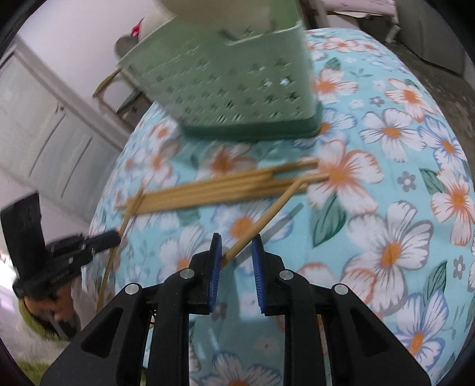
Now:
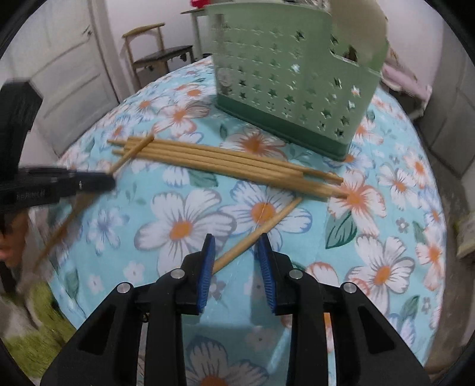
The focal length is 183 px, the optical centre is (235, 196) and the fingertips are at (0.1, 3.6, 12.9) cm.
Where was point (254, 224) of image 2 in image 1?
[236, 240]
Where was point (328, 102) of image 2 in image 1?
[262, 90]
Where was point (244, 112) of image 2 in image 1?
[207, 132]
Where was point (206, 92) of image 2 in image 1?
[172, 127]
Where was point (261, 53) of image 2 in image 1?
[181, 79]
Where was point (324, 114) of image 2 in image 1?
[269, 101]
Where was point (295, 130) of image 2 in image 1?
[256, 127]
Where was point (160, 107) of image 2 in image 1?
[141, 161]
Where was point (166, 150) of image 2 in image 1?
[155, 201]
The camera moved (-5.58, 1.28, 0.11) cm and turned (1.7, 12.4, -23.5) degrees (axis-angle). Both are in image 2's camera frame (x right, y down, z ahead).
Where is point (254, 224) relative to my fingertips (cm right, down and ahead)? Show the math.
Match in image 1: (236, 240)
Lens distortion: small
Without the rotation = (236, 240) rotated by (-1.7, -12.4, 23.5) degrees = (177, 236)
Shift in x = 177 - 254 = -77 px
Pixels from centre = 177 - 235 = -58 px
Depth = (focal length * move right - pixels from centre * move ahead) / shift = (183 * (-5.58) - (-58) * 0.11) / (-77) = (-1021.14 - (-6.38)) / (-77) = -1014.76 / (-77) = 13.2 cm
Right of the camera = (x - centre x) * depth / focal length = (254 - 235) * 13.2 / 183 = 1.4 cm
Down from the camera = (y - centre y) * depth / focal length = (224 - 196) * 13.2 / 183 = 2.0 cm
From the fingertips = (right, down, depth) - fingertips = (1.4, 2.0, 13.2) - (0.1, 3.6, 12.9) = (1.3, -1.6, 0.3) cm
Between the fingers? maybe
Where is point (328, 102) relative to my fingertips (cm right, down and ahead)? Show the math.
Match in image 1: (262, 90)
Lens distortion: too large to triangulate
Depth by eye ≈ 13.1 cm
Right of the camera ≈ 8.2 cm
Down from the camera ≈ -8.3 cm
From the fingertips = (right, down, depth) - fingertips = (8.2, -8.3, 13.1) - (0.1, 3.6, 12.9) = (8.1, -11.9, 0.2) cm
Between the fingers? no
